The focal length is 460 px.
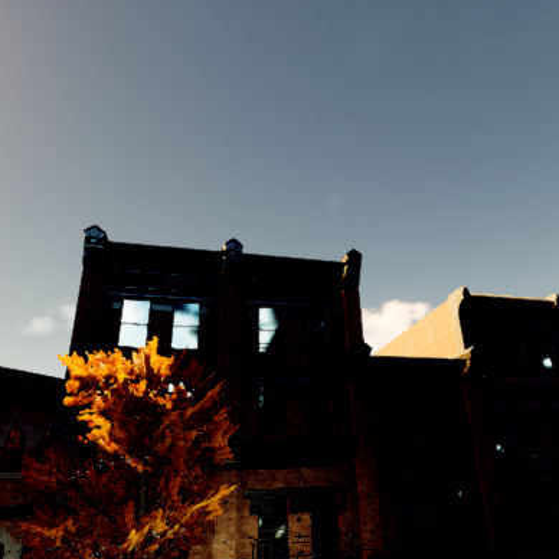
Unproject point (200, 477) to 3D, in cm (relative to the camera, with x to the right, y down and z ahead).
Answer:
(-205, 532, 1219)

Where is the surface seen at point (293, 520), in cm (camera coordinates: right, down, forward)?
(50, 818, 1514)

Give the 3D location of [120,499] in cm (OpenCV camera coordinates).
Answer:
(-433, 612, 1276)

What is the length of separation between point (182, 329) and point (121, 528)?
7.42 metres

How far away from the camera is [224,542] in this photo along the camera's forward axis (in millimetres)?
14259

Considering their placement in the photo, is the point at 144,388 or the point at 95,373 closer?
the point at 95,373

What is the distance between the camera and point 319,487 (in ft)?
51.0

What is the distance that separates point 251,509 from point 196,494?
3.32 meters

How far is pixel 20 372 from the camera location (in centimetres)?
1333

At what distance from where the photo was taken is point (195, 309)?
702 inches

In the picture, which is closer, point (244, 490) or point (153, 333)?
point (244, 490)

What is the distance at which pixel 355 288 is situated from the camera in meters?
19.2

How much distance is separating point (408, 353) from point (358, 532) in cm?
1240

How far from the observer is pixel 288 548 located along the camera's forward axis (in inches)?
532

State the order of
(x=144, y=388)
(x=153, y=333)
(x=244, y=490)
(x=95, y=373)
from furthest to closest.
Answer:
1. (x=153, y=333)
2. (x=244, y=490)
3. (x=144, y=388)
4. (x=95, y=373)

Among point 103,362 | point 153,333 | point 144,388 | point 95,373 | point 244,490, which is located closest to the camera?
point 95,373

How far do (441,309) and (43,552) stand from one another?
59.4 feet

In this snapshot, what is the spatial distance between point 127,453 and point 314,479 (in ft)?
23.3

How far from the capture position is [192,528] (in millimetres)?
12074

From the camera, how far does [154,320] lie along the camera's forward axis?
17203mm

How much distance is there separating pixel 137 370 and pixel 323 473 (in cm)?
843

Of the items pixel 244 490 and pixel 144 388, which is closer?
pixel 144 388

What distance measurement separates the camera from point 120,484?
13332mm
